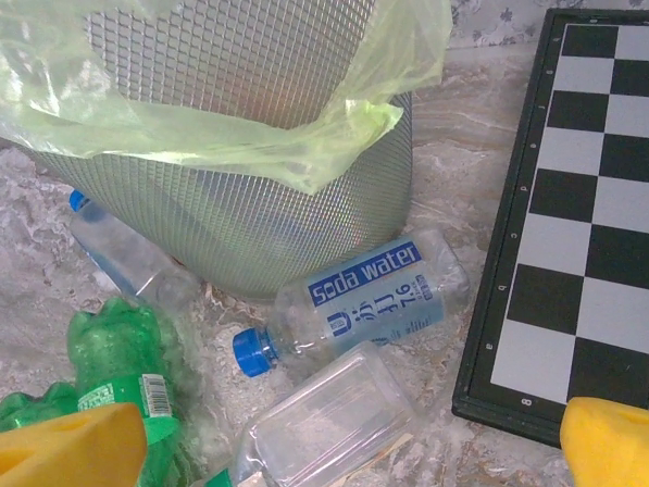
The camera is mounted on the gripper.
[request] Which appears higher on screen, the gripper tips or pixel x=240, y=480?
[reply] The gripper tips
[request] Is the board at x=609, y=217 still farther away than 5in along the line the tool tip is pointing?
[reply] Yes
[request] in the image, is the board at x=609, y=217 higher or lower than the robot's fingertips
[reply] Higher
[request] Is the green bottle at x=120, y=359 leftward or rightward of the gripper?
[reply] Left
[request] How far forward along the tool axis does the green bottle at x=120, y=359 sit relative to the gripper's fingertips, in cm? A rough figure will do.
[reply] 16cm
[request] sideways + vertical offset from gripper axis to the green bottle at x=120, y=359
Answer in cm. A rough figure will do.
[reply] Left 16cm; down 11cm
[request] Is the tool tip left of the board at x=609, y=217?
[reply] Yes
